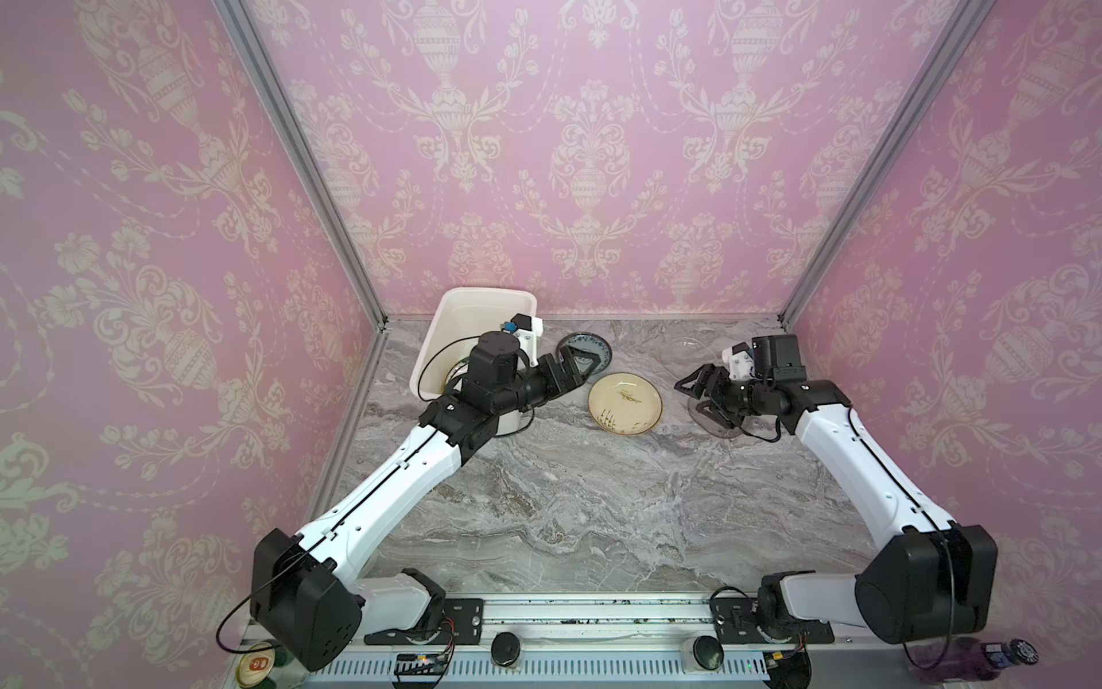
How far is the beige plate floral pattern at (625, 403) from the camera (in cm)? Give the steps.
True size ≈ 17.6 cm
Endpoints: (588, 403), (662, 403)
Apparent size = 662 - 588 = 74 px
Focal length ≈ 430 px
Distance = focal length × true size / apparent size = 430 × 17.6 / 74 = 102.3 cm
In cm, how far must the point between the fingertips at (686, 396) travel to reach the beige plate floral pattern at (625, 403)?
23.5
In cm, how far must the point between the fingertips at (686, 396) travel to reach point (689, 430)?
20.5
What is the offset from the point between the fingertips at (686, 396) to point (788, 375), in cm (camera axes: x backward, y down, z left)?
19.2, -4.8, -9.6
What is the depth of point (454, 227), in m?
1.049
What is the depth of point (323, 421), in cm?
100.4
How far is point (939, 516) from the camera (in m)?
0.431
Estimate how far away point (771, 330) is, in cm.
122.0
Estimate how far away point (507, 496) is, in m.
0.905
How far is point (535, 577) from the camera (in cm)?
80.8
